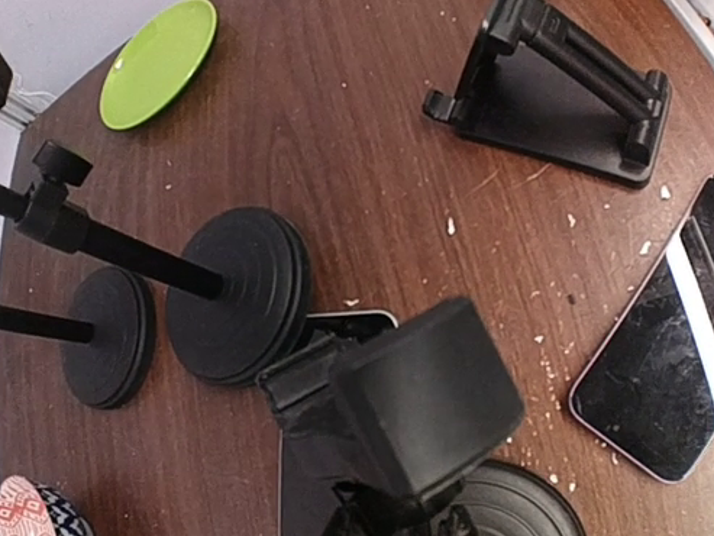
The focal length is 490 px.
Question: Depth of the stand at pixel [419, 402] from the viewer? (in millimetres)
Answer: 69 millimetres

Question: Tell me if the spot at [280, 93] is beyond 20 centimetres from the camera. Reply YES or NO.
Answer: YES

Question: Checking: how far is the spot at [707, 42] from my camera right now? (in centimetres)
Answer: 21.9 centimetres

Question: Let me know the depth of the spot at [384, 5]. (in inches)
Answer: 13.0 inches

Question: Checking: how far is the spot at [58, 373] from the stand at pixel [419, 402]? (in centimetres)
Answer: 42.1 centimetres

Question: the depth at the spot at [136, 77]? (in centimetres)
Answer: 43.3 centimetres

